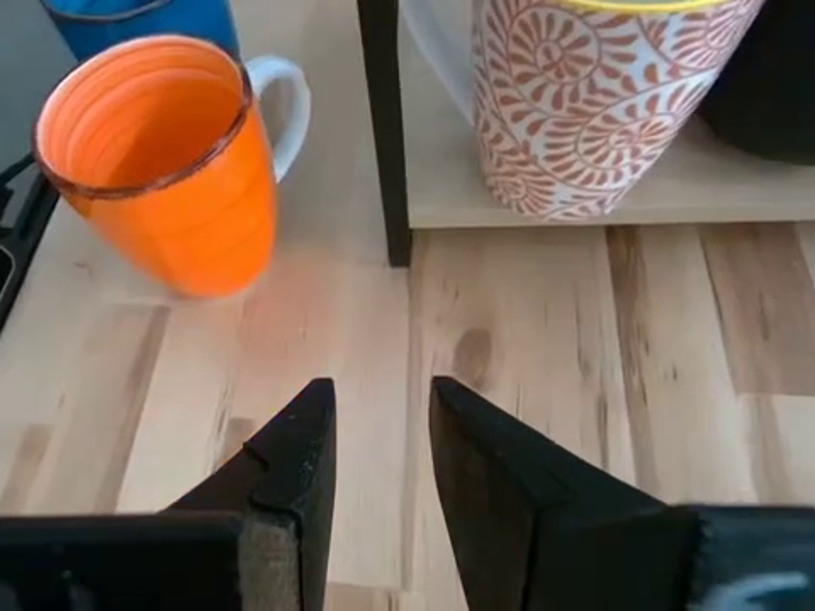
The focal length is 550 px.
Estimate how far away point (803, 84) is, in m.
0.190
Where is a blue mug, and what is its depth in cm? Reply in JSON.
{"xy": [95, 26], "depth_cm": 25.3}
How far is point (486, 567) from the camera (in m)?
0.076
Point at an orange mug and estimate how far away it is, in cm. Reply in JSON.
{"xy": [163, 112], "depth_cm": 25.7}
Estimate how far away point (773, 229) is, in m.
0.274
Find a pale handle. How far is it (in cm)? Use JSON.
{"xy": [269, 68], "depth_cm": 24.5}
